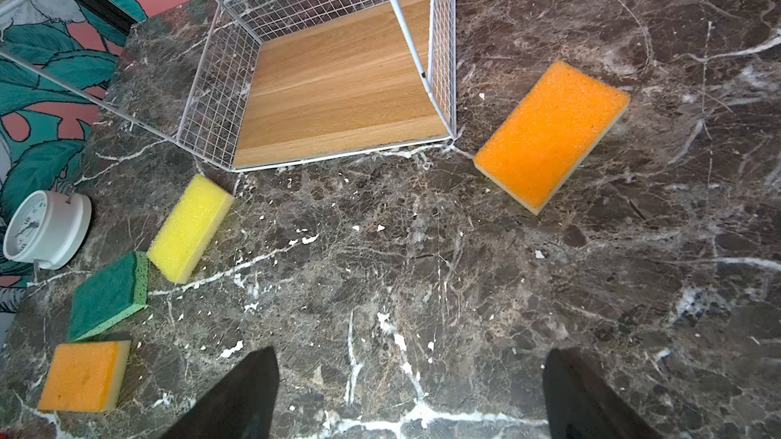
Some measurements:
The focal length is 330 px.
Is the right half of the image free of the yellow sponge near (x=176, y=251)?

yes

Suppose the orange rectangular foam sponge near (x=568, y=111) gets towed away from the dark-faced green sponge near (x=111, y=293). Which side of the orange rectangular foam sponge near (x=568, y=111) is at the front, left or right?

right

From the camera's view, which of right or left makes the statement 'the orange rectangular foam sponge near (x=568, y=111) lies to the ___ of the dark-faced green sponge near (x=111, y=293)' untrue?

left

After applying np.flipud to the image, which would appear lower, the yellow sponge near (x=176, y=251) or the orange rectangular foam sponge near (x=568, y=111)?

the orange rectangular foam sponge

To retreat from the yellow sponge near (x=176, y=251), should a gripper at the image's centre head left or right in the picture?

right

